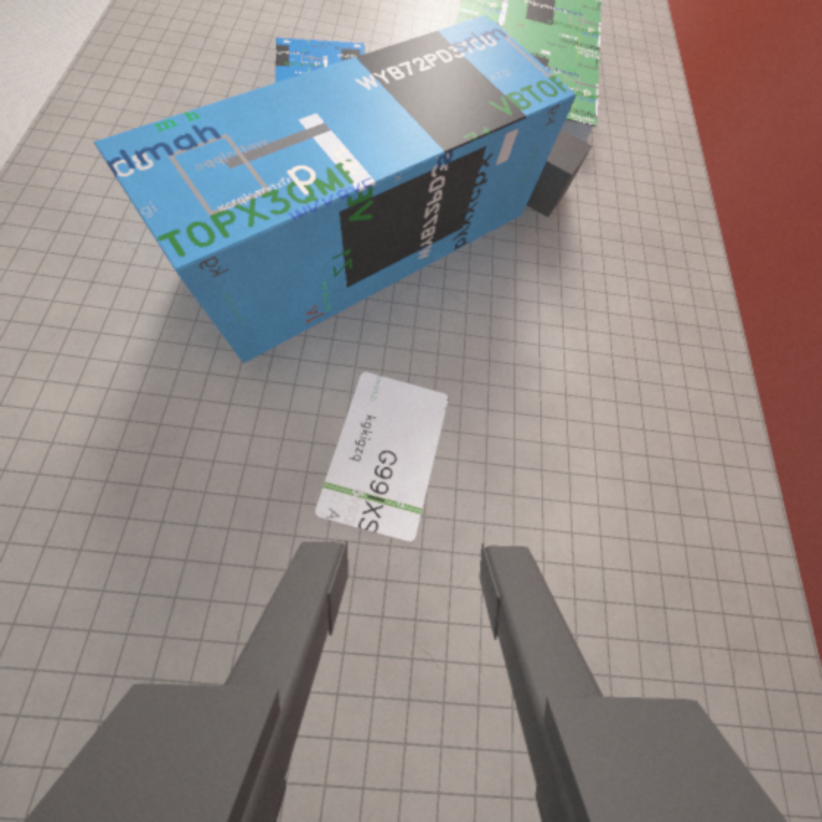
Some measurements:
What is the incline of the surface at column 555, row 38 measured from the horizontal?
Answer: 0 deg
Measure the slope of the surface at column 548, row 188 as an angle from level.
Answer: 90 deg
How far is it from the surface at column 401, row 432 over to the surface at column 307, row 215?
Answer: 11.6 centimeters
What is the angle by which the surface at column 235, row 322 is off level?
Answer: 90 deg
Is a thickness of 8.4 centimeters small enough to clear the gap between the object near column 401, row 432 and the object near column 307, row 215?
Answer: no
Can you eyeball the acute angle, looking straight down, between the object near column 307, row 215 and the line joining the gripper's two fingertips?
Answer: 37 deg
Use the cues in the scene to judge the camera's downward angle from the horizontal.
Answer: 70 deg
